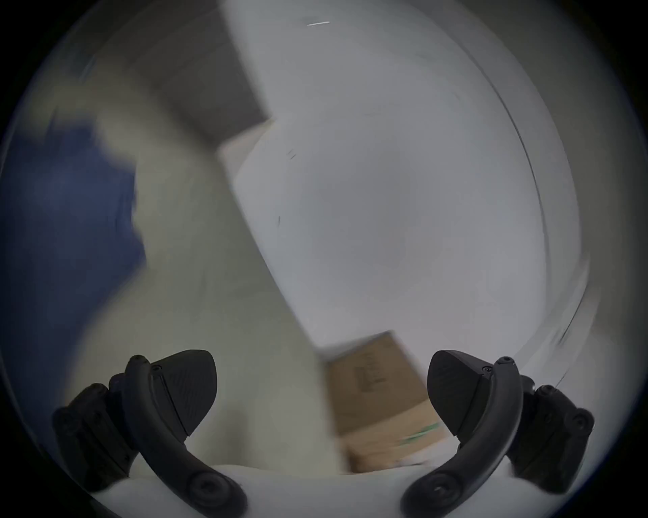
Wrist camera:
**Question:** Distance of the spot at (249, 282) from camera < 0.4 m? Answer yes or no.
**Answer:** no

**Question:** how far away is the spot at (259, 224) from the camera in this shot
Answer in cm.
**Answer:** 104.3

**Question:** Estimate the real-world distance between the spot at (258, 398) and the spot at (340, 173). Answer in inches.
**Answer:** 42.5

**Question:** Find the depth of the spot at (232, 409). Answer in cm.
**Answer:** 29.4

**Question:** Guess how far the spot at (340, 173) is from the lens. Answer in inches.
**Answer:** 39.8

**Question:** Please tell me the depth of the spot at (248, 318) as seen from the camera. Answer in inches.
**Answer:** 22.7

